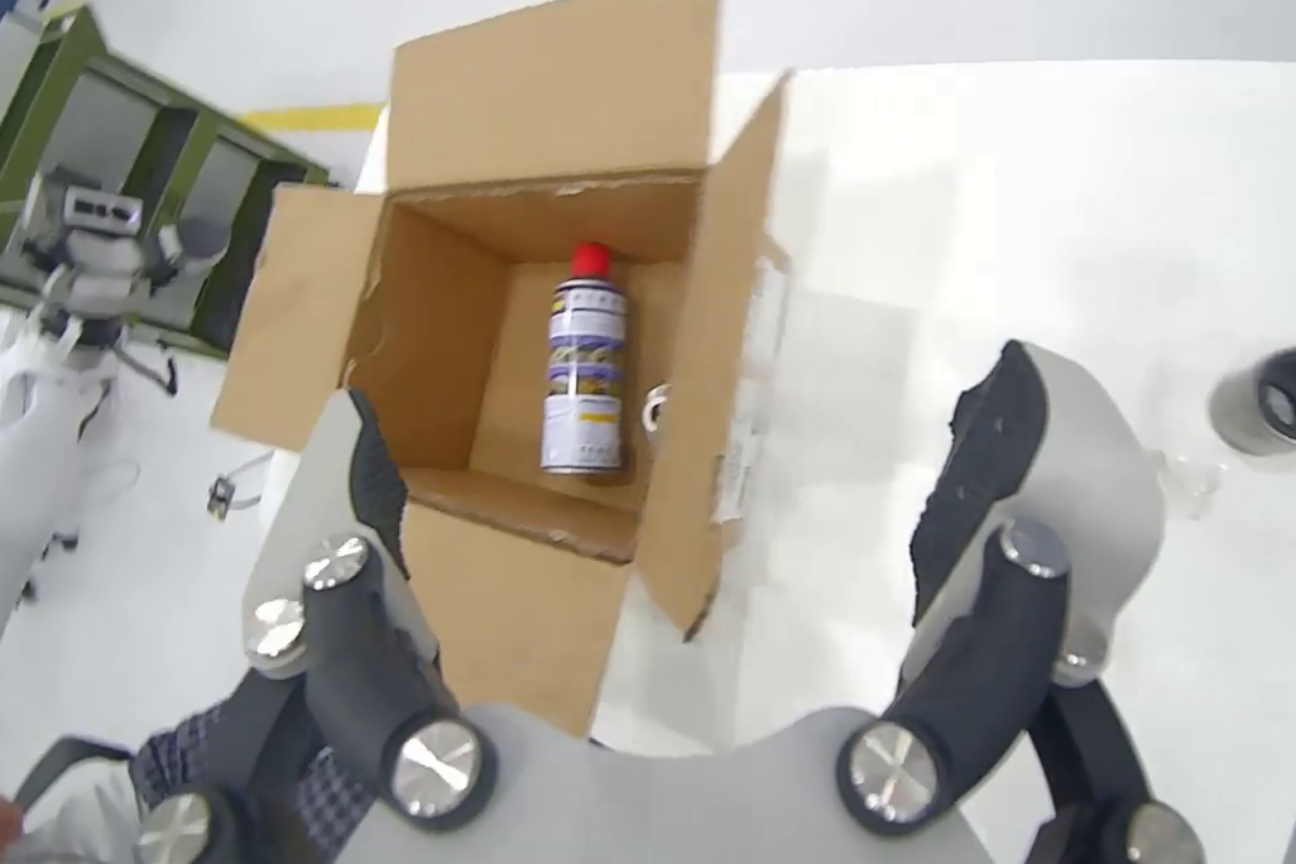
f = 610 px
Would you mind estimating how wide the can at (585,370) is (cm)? 6.1 centimeters
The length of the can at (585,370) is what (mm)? 197 millimeters
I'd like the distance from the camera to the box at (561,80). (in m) 0.404 meters
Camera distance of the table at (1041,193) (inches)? 16.7 inches
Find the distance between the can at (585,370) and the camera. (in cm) 48.6 centimeters
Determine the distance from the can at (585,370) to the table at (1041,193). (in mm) 368 millimeters
